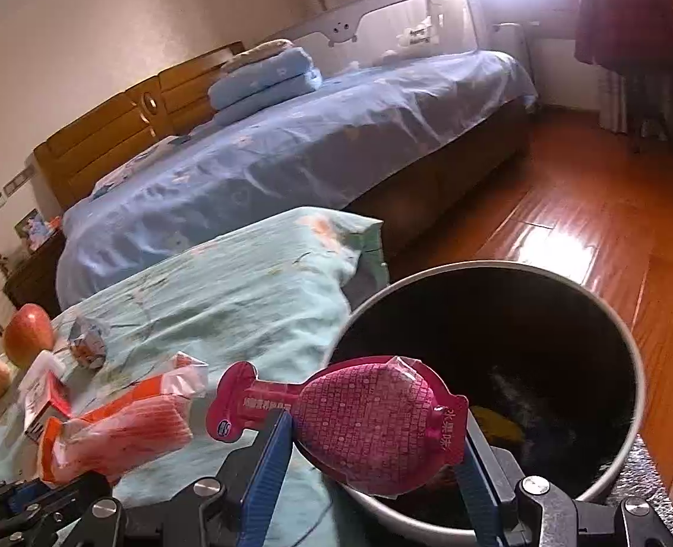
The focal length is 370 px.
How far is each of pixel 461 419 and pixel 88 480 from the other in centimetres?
17.2

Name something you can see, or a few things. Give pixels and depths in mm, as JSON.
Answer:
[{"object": "pink pear-shaped snack packet", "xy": [378, 422], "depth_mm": 99}, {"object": "yellow scrap", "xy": [499, 423], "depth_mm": 250}, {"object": "blue bed", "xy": [300, 151], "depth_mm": 718}, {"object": "trash bin", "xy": [630, 365], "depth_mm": 152}]

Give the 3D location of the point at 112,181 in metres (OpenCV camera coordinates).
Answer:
(-1.297, -0.573, 1.793)

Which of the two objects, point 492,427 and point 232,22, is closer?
point 492,427

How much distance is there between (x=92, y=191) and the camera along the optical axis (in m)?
1.97

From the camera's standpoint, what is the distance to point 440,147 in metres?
0.99

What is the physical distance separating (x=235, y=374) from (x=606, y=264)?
1.02 m

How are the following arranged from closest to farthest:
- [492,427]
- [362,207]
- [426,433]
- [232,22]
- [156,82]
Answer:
1. [426,433]
2. [492,427]
3. [362,207]
4. [156,82]
5. [232,22]

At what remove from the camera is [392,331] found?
268mm

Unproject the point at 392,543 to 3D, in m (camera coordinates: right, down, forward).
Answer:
(0.027, 0.137, 0.149)

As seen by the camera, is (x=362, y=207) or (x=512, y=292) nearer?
(x=512, y=292)

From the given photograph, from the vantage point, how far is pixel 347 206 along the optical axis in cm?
83.3

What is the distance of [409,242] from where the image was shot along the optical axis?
106.3 centimetres

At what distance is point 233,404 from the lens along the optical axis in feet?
0.45

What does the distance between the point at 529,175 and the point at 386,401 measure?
1497 millimetres

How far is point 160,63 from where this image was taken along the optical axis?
83.44 inches

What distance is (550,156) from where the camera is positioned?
4.606 feet
